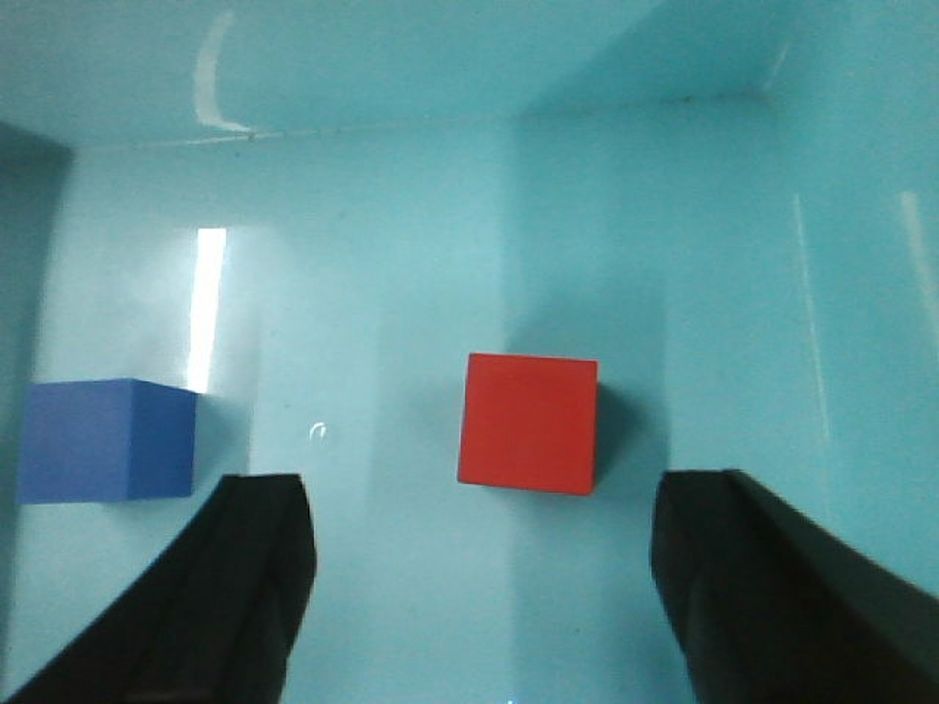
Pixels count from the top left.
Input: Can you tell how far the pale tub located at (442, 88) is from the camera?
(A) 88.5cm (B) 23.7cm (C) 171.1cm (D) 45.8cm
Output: (B)
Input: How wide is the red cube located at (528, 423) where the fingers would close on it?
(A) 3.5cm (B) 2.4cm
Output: (A)
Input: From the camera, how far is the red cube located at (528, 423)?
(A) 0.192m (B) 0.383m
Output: (A)
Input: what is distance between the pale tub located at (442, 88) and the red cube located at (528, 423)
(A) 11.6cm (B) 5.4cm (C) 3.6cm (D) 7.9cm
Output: (A)
